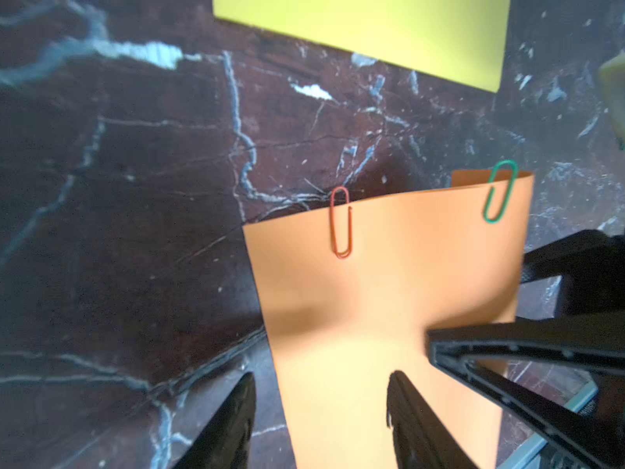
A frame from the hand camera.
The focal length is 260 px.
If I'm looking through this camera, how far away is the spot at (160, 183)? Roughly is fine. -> 84 mm
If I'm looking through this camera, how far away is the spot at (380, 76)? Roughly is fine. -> 110 mm
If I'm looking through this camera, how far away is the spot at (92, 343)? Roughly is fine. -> 85 mm
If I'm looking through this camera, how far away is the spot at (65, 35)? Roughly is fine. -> 69 mm
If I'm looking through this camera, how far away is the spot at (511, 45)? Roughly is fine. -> 141 mm
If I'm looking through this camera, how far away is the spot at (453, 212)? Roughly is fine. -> 101 mm
